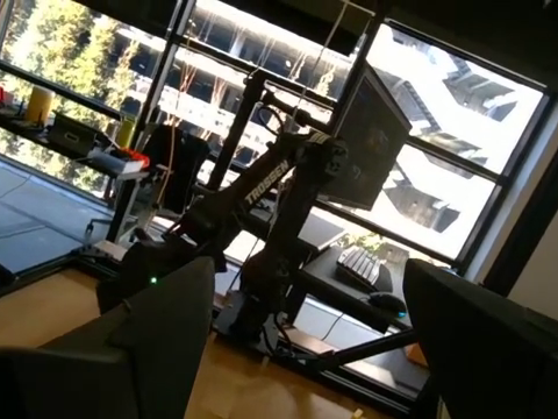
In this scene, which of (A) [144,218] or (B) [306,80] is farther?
(B) [306,80]

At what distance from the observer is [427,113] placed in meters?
3.466

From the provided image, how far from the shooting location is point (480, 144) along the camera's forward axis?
3466 mm

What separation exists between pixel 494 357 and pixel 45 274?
29.72 inches

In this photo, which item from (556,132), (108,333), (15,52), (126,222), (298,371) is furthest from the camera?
(15,52)

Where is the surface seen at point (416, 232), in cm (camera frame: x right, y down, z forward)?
(131.6, 21.7, 361.9)

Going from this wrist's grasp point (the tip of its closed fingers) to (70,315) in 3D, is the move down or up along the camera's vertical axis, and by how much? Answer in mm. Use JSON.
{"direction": "down", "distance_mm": 151}

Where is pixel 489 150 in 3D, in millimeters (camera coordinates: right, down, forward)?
(1933, -539, 3467)

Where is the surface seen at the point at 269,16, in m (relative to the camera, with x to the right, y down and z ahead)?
(-0.092, -1.732, 3.380)

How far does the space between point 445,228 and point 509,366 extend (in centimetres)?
386.3

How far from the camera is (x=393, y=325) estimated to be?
1061 mm

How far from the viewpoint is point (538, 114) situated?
3375 millimetres

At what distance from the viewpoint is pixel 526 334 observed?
0.063 metres

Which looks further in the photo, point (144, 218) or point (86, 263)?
point (144, 218)

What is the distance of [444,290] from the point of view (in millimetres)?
83

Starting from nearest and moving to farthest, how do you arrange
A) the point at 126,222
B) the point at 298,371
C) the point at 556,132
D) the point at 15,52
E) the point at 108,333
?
the point at 108,333 < the point at 298,371 < the point at 126,222 < the point at 556,132 < the point at 15,52

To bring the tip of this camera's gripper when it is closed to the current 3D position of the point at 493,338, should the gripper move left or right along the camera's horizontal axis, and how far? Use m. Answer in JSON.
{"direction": "right", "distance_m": 0.031}

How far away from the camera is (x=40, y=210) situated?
3177 millimetres

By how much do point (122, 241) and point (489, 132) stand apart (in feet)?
10.784

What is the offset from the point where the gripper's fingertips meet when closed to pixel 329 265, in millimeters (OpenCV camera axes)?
(161, 170, 1162)

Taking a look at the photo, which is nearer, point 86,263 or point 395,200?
point 86,263

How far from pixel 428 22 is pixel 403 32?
0.721 feet

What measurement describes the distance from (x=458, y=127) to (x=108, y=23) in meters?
3.353

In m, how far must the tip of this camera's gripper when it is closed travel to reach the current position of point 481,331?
0.049

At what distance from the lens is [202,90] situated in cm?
346.0

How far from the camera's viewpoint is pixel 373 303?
3.673 feet

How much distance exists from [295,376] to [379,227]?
3.054m
